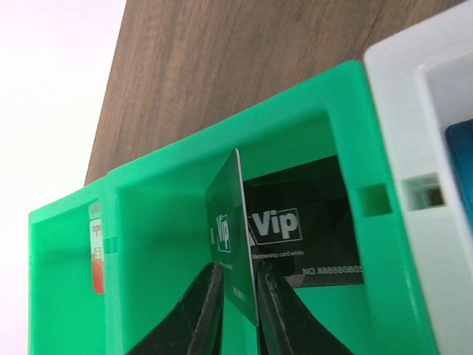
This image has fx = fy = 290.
<question>If a spotlight sweeping sideways lit the black card located at 298,206 first and then the blue credit card located at 459,133, which way was it moving, left or right?</question>
<answer>right</answer>
<question>To drag a cursor across this photo from the black card located at 298,206 to the blue credit card located at 459,133, which way would you move the mouse, right or left?</question>
<answer>right</answer>
<question>Rotating the picture 90 degrees counterclockwise, which would sit farther left, the black card located at 298,206 or the blue credit card located at 459,133?</question>
<answer>the blue credit card</answer>
